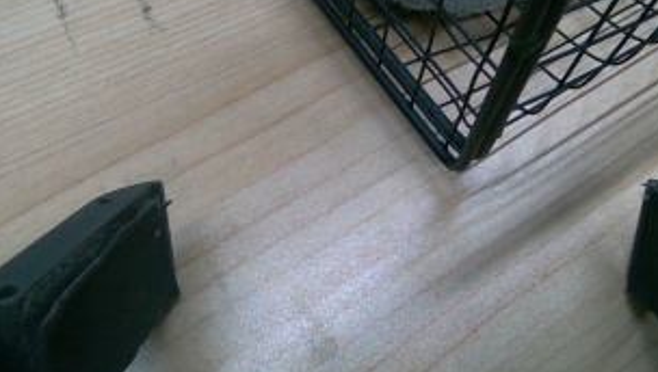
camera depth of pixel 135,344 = 8 cm.
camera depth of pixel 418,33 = 13 cm.
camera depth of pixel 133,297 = 7 cm.
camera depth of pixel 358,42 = 12 cm.
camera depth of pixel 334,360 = 9 cm.
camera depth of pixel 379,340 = 9 cm.
